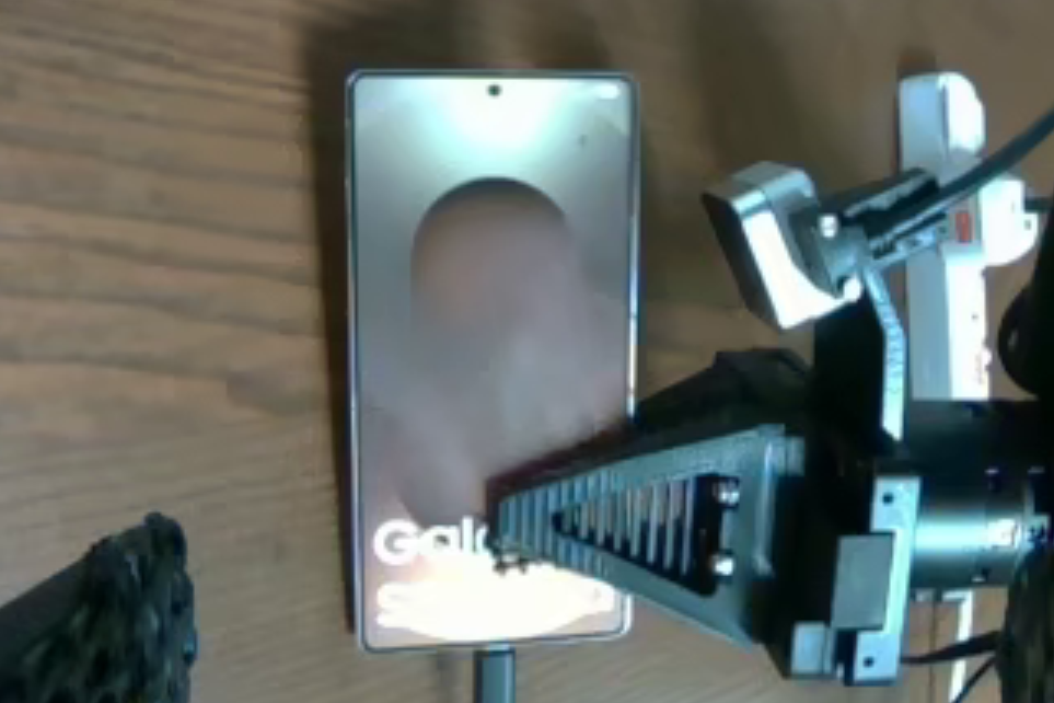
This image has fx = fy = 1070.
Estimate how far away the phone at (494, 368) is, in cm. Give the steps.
Actual size ~ 16.2 cm
Edge pixels: (494, 73), (494, 642)
Size in the image = 642 - 73 = 569 px
Depth = focal length * actual size / size in the image = 1070 * 16.2 / 569 = 30.5 cm
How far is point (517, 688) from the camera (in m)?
0.349
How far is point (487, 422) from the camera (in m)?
0.297
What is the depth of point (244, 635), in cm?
27.7
